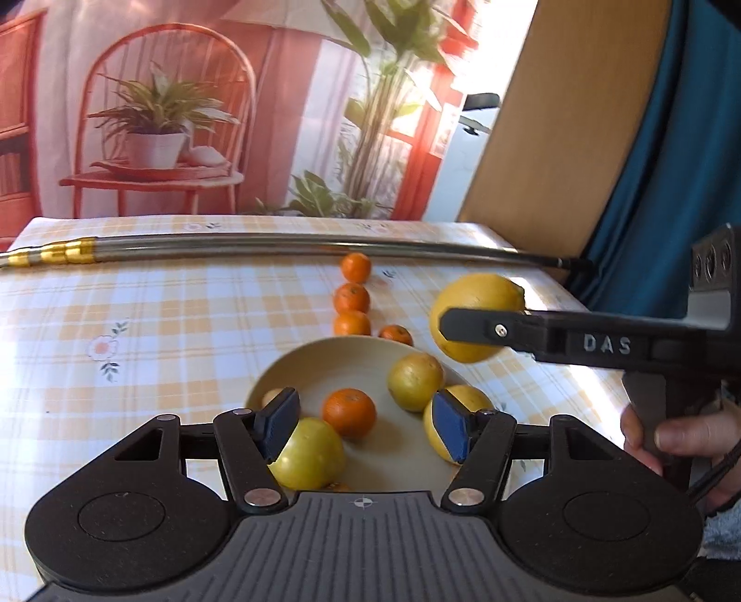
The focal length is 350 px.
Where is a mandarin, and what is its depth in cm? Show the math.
Location: (348, 412)
Opposite edges: (330, 393), (370, 431)
Size in the image = sqrt((370 - 330)**2 + (431 - 393)**2) = 55 px
Physical size ~ 3.8 cm
Depth = focal length * physical size / size in the image = 350 * 3.8 / 55 = 24.2 cm
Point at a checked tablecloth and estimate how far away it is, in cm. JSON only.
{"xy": [185, 315], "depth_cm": 29.6}
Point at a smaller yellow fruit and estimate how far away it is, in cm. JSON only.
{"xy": [416, 382], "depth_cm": 25.3}
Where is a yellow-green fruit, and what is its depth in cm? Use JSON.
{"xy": [308, 452], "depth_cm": 17.9}
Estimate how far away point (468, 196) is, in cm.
78.0
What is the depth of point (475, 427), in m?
0.096
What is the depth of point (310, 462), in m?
0.178
